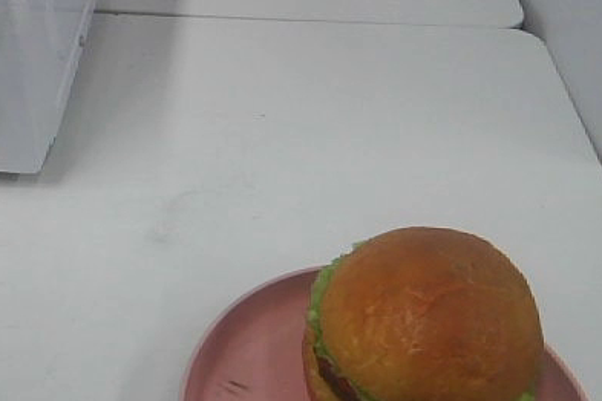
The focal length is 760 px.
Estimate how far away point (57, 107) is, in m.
0.531
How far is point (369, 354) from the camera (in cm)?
32.3
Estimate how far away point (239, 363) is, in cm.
42.2
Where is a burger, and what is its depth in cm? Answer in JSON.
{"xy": [423, 342], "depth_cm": 31.3}
